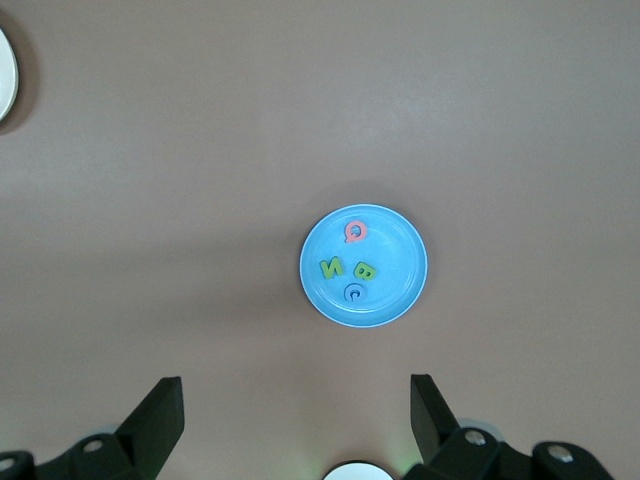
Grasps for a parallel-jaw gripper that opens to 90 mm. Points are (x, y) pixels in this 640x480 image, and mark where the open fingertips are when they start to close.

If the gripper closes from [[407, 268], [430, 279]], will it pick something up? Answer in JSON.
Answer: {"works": true}

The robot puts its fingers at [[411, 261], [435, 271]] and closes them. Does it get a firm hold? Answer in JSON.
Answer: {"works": false, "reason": "off_balance"}

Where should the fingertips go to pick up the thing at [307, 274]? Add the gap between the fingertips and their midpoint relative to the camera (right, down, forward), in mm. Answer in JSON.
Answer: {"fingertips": [[340, 325], [346, 305]], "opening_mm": 37, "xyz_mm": [35, 121, 637]}

